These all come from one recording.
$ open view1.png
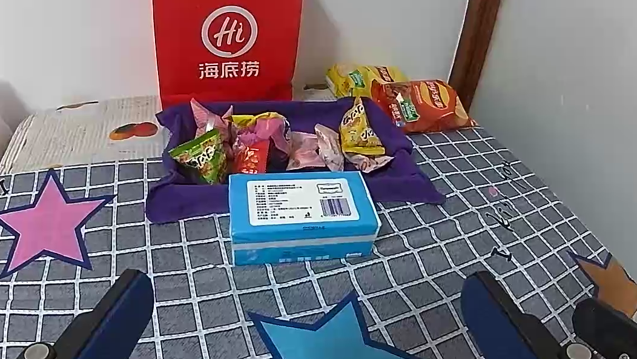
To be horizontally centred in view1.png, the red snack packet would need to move left.
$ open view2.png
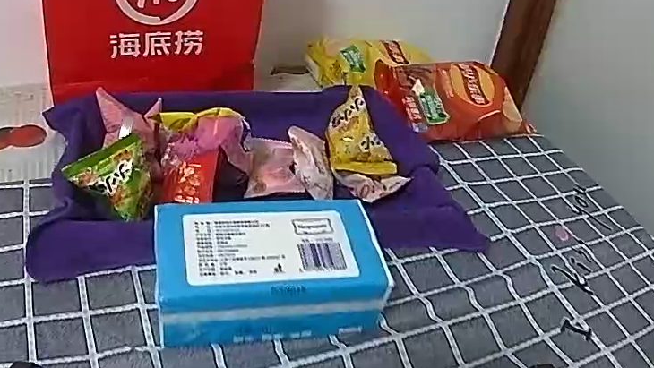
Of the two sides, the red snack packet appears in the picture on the left.
